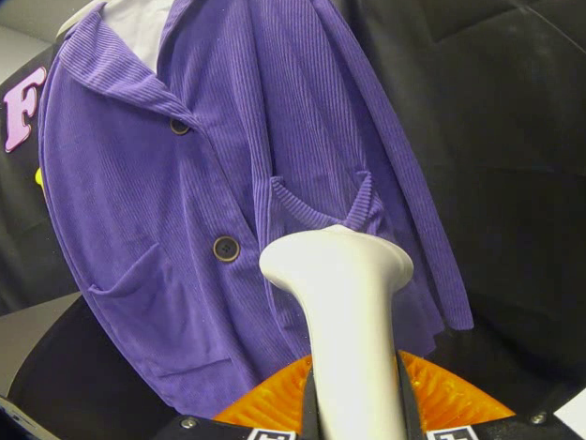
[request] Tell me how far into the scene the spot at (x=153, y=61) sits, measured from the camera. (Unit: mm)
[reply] Approx. 256 mm.
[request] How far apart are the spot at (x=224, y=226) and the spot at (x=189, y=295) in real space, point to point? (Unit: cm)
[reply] Approx. 8.8 cm.
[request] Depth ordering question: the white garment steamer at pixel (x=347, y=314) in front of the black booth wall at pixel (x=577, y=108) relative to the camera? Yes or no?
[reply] Yes.
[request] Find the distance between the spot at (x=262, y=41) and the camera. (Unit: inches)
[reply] Approx. 9.5 in.
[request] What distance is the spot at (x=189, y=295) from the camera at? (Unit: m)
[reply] Approx. 0.278 m.
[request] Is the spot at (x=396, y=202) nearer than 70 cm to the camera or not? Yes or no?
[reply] Yes.
